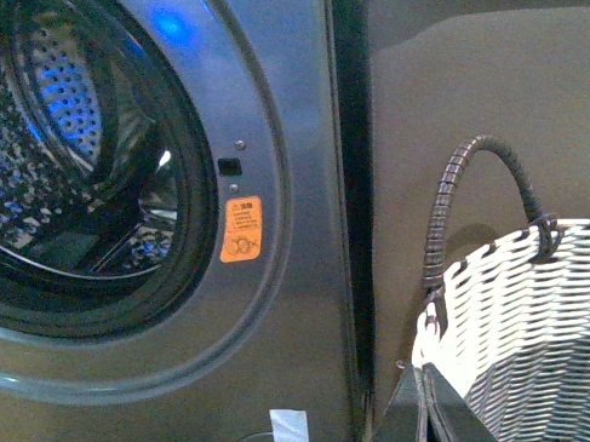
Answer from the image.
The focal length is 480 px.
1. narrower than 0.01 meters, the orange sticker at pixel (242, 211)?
Nope.
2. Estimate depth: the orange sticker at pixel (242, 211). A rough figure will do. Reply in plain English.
Looking through the camera, the orange sticker at pixel (242, 211) is about 0.41 meters away.
